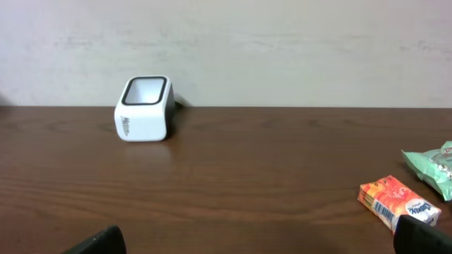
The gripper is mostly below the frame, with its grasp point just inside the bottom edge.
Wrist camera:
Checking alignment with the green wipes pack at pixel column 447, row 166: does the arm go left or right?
right
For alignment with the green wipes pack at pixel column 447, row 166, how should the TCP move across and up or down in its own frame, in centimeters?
26 cm right; 10 cm down
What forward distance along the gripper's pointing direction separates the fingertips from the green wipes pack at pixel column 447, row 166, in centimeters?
around 24 cm
